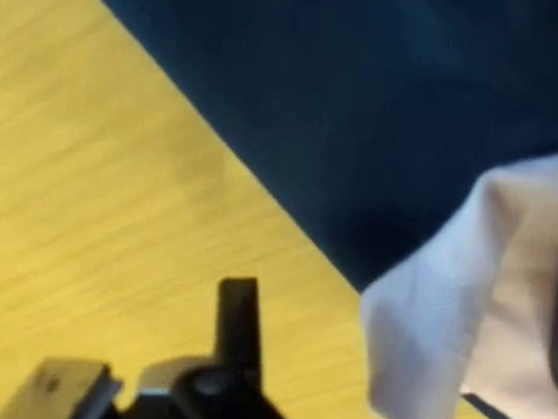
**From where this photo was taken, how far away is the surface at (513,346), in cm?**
17.7

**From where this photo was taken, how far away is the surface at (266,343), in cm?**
22.5

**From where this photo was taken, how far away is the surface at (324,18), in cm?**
15.5

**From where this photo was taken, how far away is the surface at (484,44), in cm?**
15.0

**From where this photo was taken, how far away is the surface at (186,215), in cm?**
20.3

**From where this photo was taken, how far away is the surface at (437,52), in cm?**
15.3

